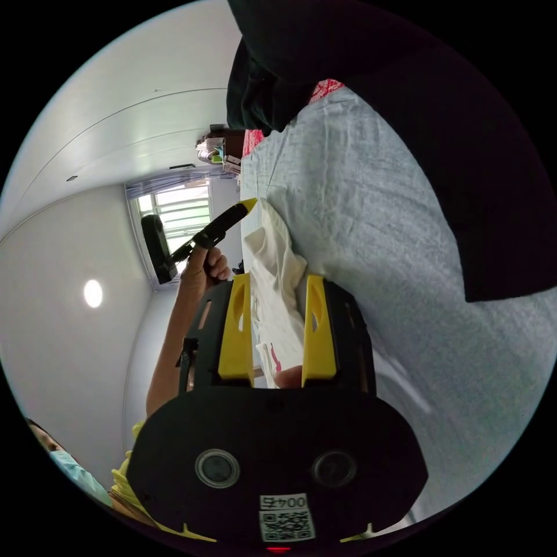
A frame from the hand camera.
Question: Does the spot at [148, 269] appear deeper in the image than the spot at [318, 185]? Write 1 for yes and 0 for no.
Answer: 1

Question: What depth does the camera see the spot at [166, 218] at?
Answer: approximately 3.57 meters

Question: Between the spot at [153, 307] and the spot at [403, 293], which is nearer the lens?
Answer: the spot at [403, 293]

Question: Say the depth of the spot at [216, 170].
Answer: approximately 3.16 meters

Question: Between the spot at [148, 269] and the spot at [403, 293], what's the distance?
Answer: approximately 5.56 meters

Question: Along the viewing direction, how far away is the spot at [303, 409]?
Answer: approximately 0.04 meters

